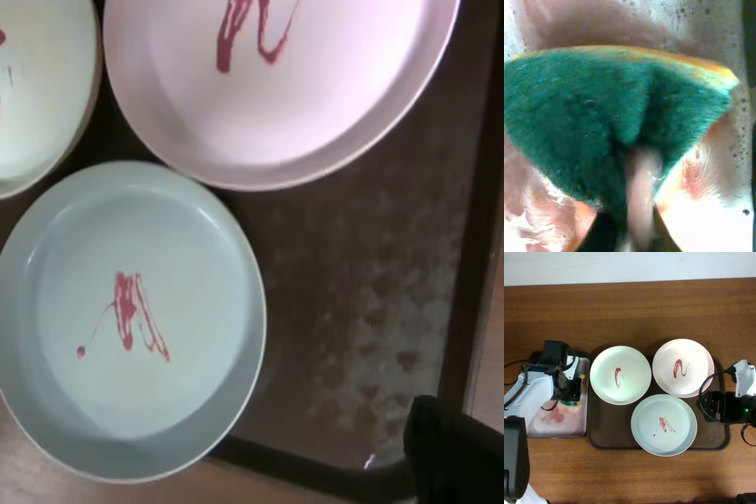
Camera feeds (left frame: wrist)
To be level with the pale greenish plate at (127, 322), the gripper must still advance 16.7 centimetres.
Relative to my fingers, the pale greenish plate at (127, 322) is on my left.
